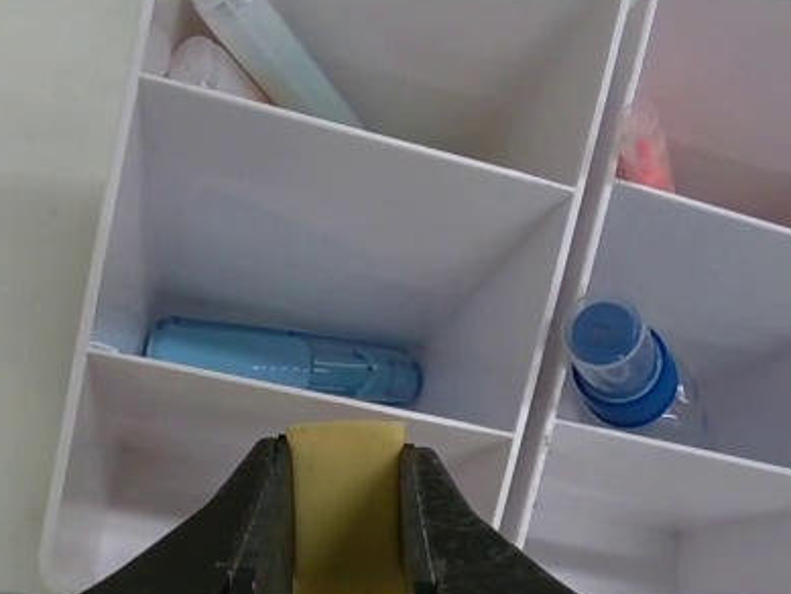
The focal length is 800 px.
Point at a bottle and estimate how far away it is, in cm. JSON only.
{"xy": [641, 391], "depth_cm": 17.7}
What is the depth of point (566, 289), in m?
0.174
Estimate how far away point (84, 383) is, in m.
0.160
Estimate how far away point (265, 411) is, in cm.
17.6
